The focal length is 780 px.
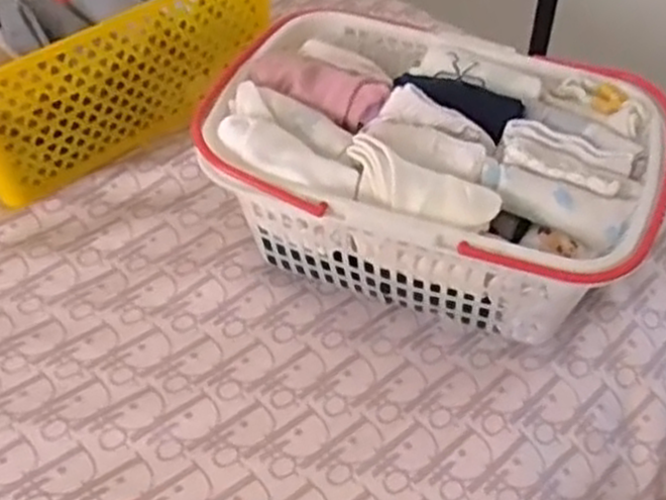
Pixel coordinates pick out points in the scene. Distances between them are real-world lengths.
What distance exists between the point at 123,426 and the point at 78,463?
0.032m

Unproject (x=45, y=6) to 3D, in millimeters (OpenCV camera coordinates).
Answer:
(-212, -180, 614)

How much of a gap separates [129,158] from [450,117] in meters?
0.272

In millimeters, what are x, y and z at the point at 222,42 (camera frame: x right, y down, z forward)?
(-88, -167, 654)

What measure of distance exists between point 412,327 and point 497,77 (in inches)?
7.07

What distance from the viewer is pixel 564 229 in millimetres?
474

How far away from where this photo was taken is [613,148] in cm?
49.1

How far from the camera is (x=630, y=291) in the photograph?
53.6 centimetres

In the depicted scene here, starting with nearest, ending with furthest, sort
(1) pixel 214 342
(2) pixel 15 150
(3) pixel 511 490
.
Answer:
(3) pixel 511 490
(1) pixel 214 342
(2) pixel 15 150

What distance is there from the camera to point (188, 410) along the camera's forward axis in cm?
48.8

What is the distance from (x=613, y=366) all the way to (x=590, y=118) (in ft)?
0.544

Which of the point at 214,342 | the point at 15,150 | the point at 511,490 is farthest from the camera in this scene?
the point at 15,150

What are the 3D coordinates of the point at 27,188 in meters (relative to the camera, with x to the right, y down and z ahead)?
(-0.226, -0.044, 0.607)

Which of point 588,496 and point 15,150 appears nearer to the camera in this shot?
point 588,496

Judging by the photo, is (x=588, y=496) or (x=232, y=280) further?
(x=232, y=280)

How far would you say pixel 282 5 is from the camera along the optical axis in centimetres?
78.1

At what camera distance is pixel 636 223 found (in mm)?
443

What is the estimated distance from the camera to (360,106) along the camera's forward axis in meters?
0.506

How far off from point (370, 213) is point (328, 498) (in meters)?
0.167

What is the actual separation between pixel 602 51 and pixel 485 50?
2.241 feet

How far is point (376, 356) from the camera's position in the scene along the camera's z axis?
0.512 metres

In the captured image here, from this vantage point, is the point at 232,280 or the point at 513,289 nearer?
the point at 513,289

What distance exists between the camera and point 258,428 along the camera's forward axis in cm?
47.9
